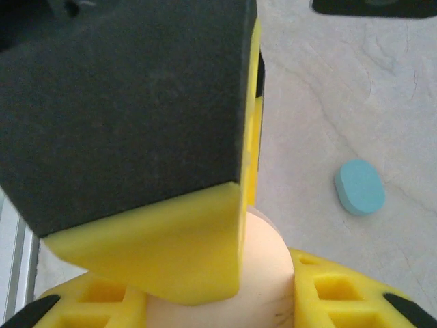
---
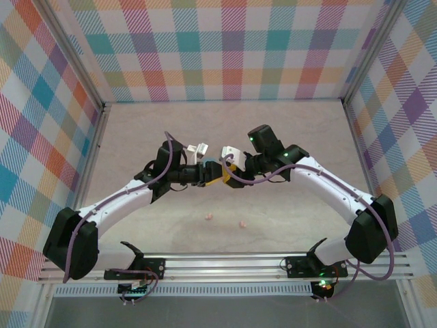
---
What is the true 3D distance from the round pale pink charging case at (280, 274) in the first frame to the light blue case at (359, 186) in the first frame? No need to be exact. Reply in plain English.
Roughly 10in.

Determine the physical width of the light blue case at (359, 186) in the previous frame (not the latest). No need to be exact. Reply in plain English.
Around 2in across.

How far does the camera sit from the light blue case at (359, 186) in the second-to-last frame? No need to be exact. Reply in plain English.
Maybe 11in.

